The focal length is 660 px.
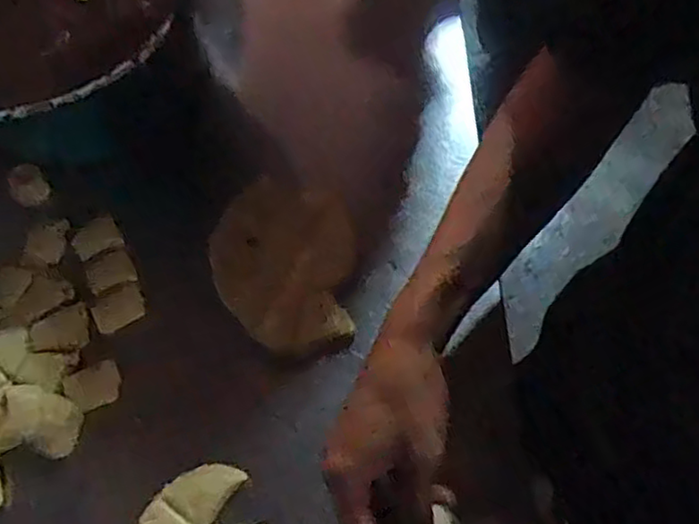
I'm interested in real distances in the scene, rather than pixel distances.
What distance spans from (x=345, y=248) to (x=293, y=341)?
0.09 meters

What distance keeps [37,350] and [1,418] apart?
0.06 metres

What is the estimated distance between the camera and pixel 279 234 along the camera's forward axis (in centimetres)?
56.1

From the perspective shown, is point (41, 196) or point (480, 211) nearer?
point (480, 211)

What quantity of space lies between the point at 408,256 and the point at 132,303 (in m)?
0.23

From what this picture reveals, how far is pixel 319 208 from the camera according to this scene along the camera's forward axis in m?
0.57

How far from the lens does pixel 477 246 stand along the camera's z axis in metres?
0.40

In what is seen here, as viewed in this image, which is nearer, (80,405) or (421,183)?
(80,405)

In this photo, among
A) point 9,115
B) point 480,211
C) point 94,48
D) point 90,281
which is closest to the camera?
point 480,211

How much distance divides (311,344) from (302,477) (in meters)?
0.10

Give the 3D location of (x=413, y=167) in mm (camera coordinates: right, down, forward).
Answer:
(58, -85, 593)

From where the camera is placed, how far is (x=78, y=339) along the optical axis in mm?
536

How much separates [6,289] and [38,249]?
0.06 m

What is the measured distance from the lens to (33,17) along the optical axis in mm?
585

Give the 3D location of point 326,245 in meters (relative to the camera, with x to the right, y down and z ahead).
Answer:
(-0.019, -0.014, 0.561)

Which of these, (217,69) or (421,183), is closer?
(421,183)

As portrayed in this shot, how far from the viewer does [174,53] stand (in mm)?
630

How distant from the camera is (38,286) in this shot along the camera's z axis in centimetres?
54.7

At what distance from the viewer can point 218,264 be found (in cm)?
54.4

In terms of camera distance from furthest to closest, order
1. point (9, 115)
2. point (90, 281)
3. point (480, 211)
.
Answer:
point (90, 281), point (9, 115), point (480, 211)

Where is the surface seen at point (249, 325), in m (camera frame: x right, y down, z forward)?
(-0.080, 0.051, 0.533)

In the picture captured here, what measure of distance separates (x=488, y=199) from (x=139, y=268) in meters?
0.31

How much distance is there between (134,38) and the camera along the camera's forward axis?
626mm
